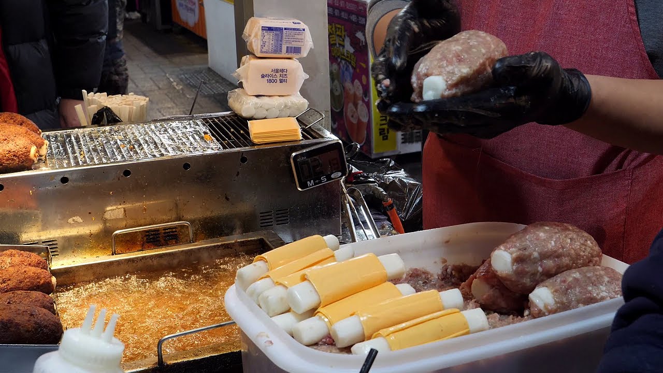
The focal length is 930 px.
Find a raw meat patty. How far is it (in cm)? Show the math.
Location: (542, 255)
Edge pixels: (493, 268), (594, 240)
Size in pixels = sqrt((594 - 493)**2 + (268 - 240)**2) = 105 px
Real size ~ 10.0 cm
Distance = focal length * real size / size in pixels = 930 * 10.0 / 105 = 88.6 cm
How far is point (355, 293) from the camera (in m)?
0.846
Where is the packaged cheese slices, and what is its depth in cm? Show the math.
Location: (265, 105)
Edge pixels: (228, 103), (307, 108)
Size in pixels = sqrt((307 - 228)**2 + (108 - 103)**2) = 79 px
Real size ~ 13.3 cm
Distance = focal length * real size / size in pixels = 930 * 13.3 / 79 = 156.6 cm
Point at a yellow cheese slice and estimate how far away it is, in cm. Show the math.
Location: (426, 330)
Edge pixels: (373, 337), (466, 320)
Size in pixels = sqrt((466 - 373)**2 + (337 - 320)**2) = 95 px
Real size ~ 8.0 cm
Distance = focal length * real size / size in pixels = 930 * 8.0 / 95 = 78.3 cm
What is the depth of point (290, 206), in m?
1.476
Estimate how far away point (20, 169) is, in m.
1.274
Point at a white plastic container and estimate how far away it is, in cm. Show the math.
Location: (443, 356)
Edge pixels: (241, 326), (613, 316)
Size in pixels = sqrt((613 - 241)**2 + (326 - 316)**2) = 372 px
Real size ~ 31.9 cm
Distance = focal length * real size / size in pixels = 930 * 31.9 / 372 = 79.8 cm
